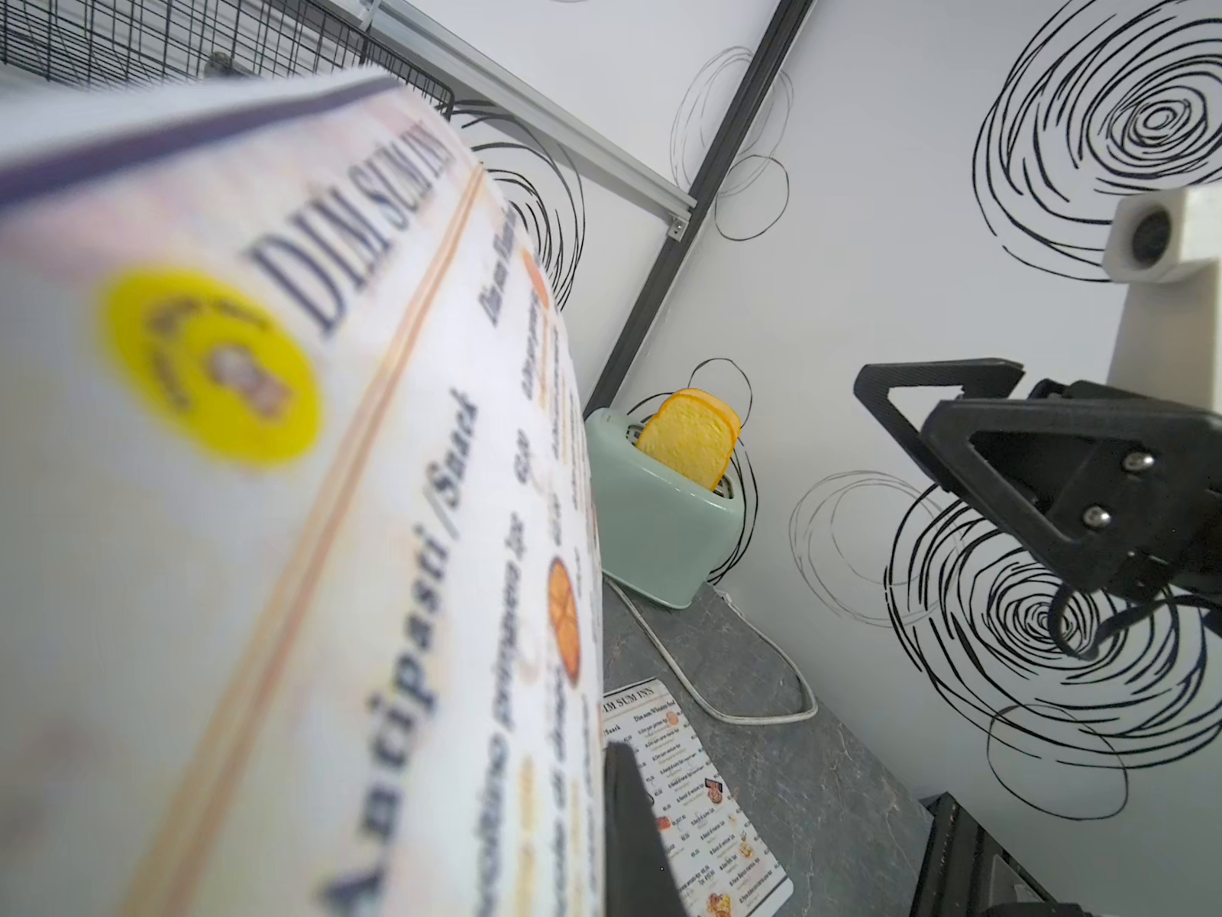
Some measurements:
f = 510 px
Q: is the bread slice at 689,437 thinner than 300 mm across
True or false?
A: true
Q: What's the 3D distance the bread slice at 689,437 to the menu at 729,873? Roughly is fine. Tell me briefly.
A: roughly 395 mm
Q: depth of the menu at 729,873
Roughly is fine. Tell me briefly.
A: I'd estimate 431 mm.
